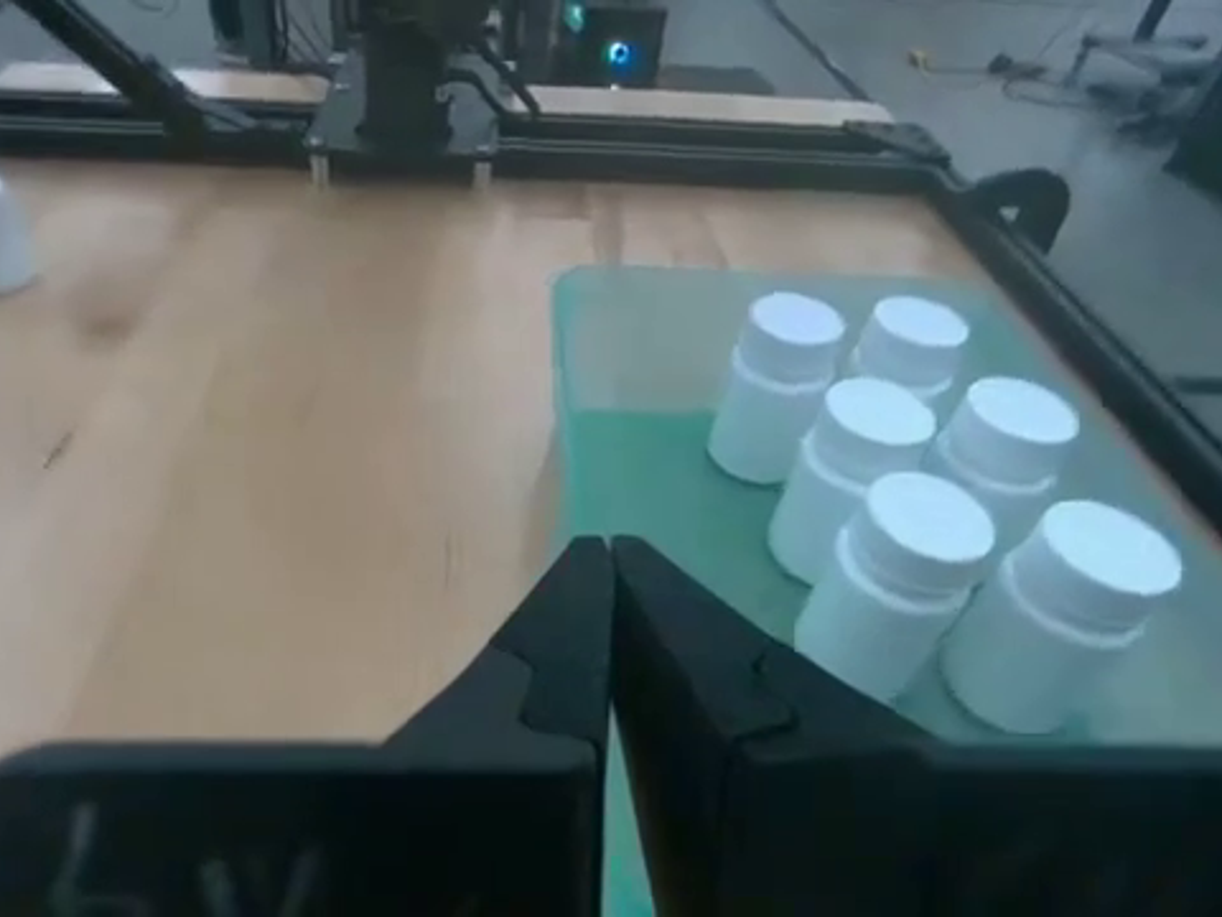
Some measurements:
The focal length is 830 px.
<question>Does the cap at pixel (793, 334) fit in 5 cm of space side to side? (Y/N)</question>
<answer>Y</answer>
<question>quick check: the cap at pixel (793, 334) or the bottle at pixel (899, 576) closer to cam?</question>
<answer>The bottle sits closer.</answer>
